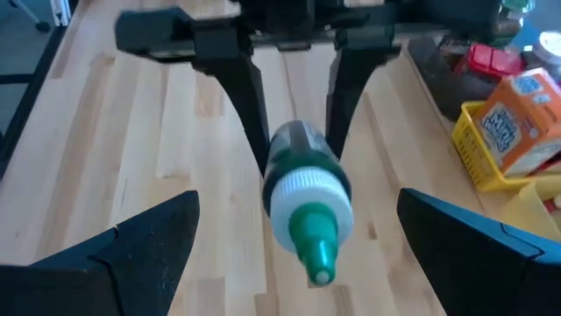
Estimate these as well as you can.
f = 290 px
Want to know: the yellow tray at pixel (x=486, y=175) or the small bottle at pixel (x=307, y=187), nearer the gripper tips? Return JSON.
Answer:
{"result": "small bottle"}
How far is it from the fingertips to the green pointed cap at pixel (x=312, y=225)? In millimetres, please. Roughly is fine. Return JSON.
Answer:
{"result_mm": 26}
